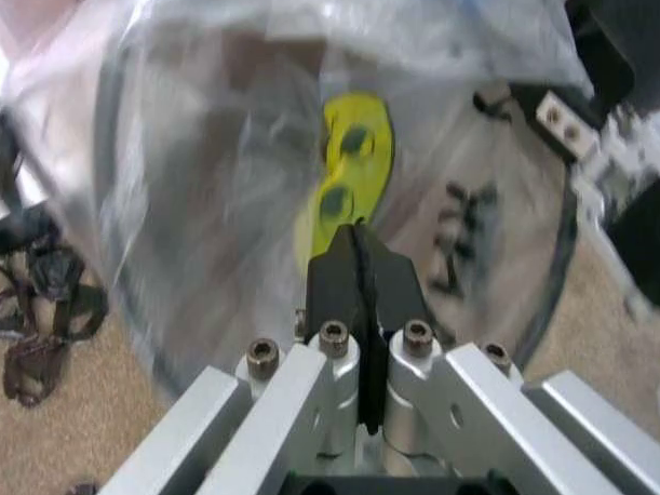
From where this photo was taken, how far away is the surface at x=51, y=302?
43.6 cm

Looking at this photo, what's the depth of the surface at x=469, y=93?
19.1 cm

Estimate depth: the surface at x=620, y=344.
60.2 cm

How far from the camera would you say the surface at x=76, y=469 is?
39.3 cm

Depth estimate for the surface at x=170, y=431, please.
6.7 cm

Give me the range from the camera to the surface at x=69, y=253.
45.4 cm

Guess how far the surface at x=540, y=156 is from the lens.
18.5 cm

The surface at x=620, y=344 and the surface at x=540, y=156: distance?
58.8 cm

